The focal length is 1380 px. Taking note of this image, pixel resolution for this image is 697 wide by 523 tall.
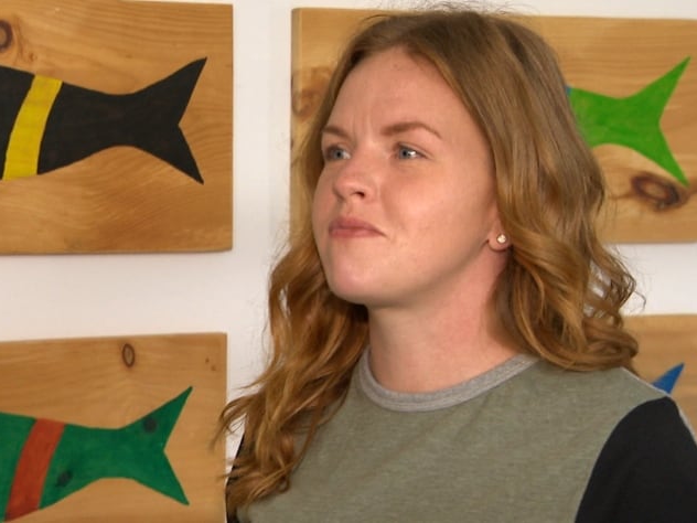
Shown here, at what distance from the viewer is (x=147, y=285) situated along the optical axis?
1960 mm

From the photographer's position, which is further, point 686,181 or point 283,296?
point 686,181

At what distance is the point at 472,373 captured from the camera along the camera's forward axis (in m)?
1.40

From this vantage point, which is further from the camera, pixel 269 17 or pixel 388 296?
pixel 269 17

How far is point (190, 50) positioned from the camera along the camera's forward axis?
76.6 inches

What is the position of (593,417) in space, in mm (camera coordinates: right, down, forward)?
(233, 148, 1311)

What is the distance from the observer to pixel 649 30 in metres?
2.21

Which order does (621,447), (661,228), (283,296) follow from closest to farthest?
(621,447) → (283,296) → (661,228)

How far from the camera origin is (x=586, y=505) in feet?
4.12

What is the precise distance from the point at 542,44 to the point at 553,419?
0.39 m

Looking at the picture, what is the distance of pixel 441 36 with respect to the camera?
141 cm

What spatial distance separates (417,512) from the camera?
1.33m

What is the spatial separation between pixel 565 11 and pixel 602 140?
8.4 inches

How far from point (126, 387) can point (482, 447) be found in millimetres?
765

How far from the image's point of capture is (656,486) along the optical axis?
1236 millimetres

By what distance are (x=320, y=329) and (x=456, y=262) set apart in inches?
10.1

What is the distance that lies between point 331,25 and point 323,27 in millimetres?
12

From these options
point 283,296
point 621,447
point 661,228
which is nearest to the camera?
point 621,447

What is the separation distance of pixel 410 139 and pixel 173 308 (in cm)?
71

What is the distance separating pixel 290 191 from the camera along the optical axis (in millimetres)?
2014

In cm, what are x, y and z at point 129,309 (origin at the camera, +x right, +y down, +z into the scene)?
(-31, 7, 195)

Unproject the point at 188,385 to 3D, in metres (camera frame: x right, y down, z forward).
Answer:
(-0.23, 0.18, 2.00)

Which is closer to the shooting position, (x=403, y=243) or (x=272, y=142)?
(x=403, y=243)
